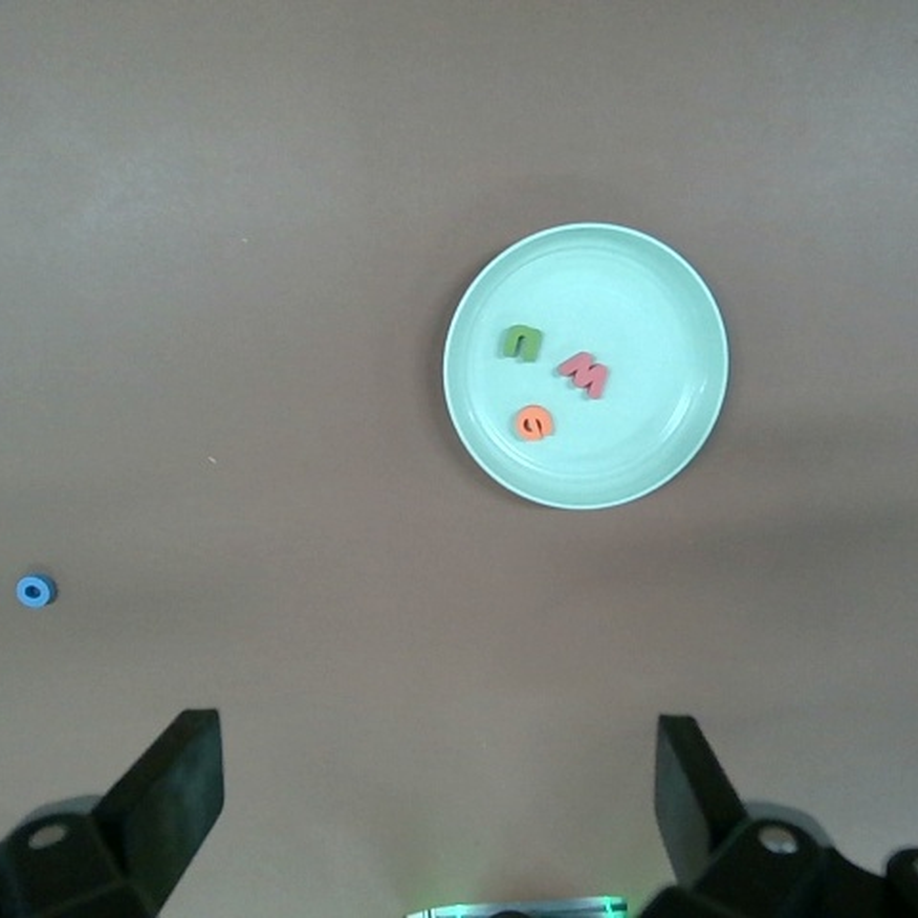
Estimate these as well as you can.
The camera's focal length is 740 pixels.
Tell me whether the blue plate at (607, 291) is left or right of the end effector.
a. right
b. left
a
How far into the scene is the blue plate at (607, 291), counting from the camera?
a. 205 mm
b. 518 mm
c. 824 mm
d. 326 mm
b
Up or down in my own frame, to aim at the blue plate at (607, 291)?
a. down
b. up
b
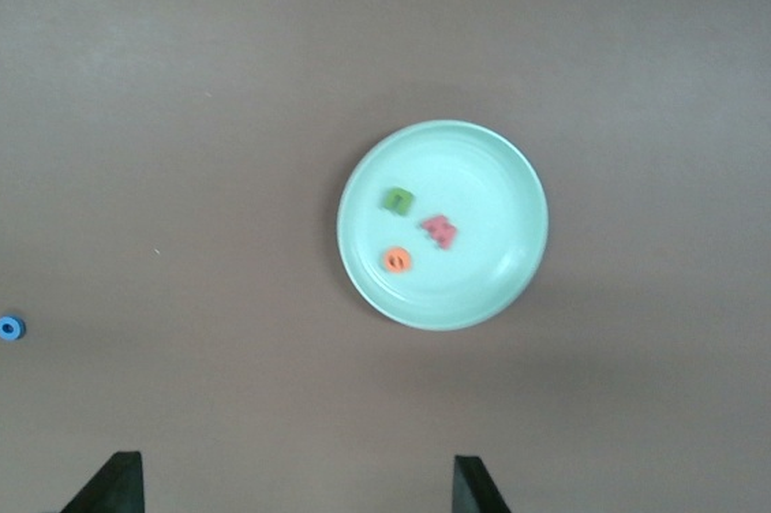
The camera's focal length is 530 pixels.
Tell me whether the blue plate at (441, 214) is left or right of the end effector.
a. left
b. right
b
How far into the scene is the blue plate at (441, 214), counting from the camera?
a. 360 mm
b. 515 mm
b
Up or down in my own frame, to aim at the blue plate at (441, 214)?
a. up
b. down
a
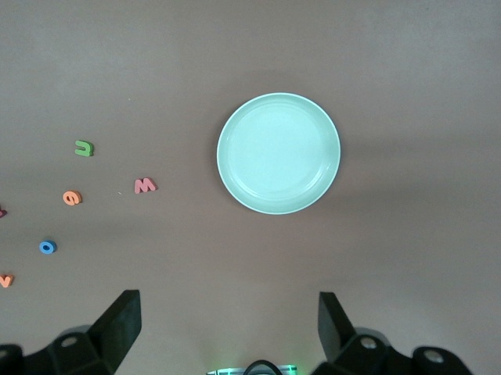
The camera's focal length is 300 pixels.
Tell me whether the blue plate at (279, 148) is left or right of the end effector.
a. left
b. right
b
How far into the scene is the blue plate at (279, 148), counting from the camera?
a. 106 mm
b. 501 mm
c. 231 mm
b
Up or down in my own frame, to aim at the blue plate at (279, 148)?
a. down
b. up
b
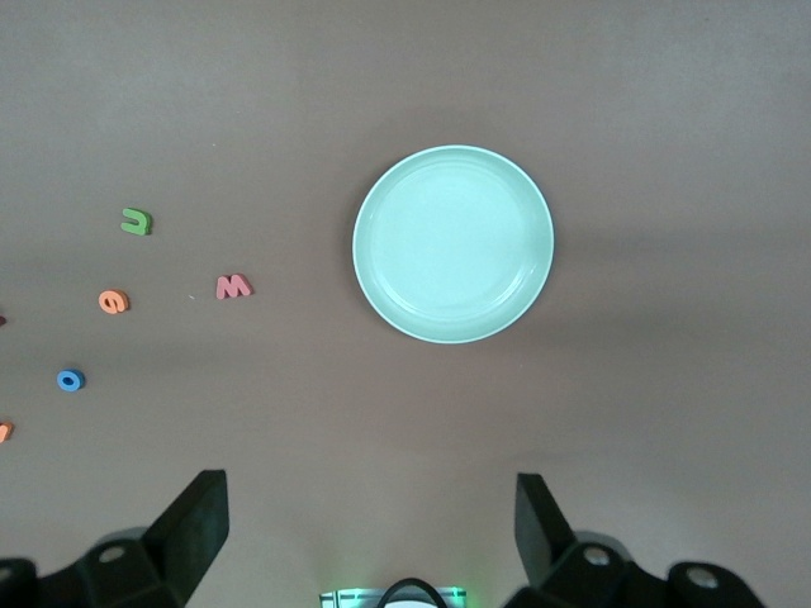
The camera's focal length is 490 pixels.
Tell me whether the blue plate at (454, 240) is left or right of the end effector.
a. left
b. right
b
How far into the scene is the blue plate at (454, 240), counting from the camera?
a. 500 mm
b. 763 mm
a
Up or down in my own frame, to aim at the blue plate at (454, 240)?
a. down
b. up
b
